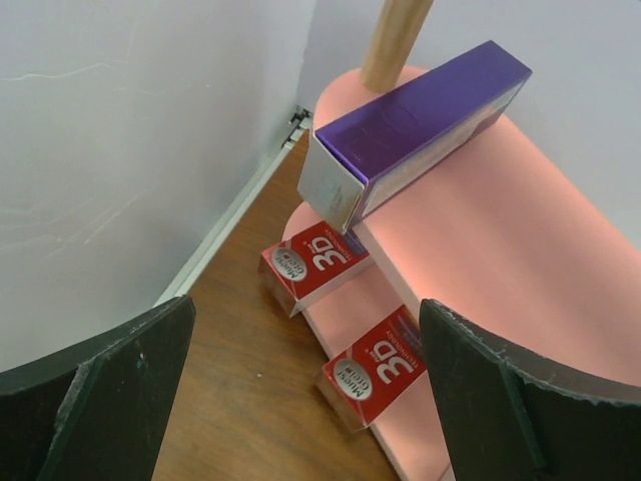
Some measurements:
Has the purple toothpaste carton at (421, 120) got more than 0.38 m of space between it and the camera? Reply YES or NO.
NO
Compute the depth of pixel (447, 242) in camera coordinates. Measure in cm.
23.8 cm, roughly.
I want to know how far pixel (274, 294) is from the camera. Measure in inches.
14.3 in from the camera.
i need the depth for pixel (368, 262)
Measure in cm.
The depth is 38.9 cm.
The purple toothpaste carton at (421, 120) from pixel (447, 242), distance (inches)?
Estimated: 2.9 in.
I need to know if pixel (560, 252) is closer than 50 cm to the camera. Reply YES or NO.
YES
